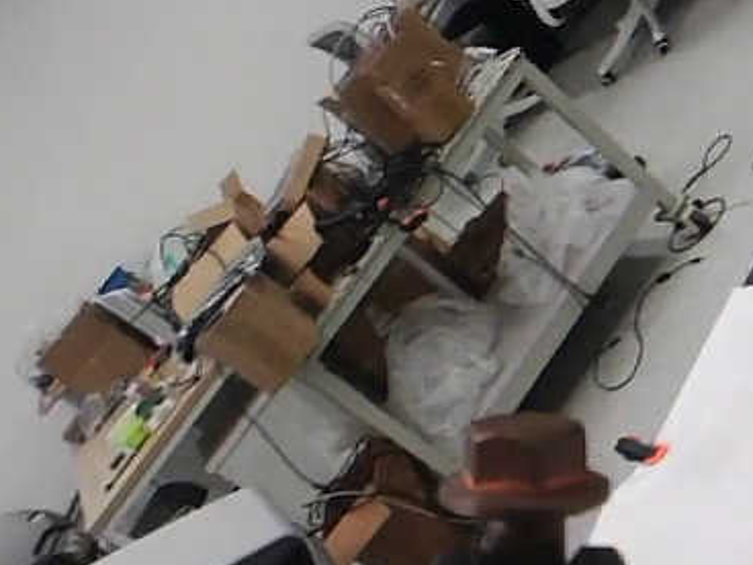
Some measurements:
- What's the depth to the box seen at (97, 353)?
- 323.2 centimeters.
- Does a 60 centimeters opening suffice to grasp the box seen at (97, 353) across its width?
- Yes.
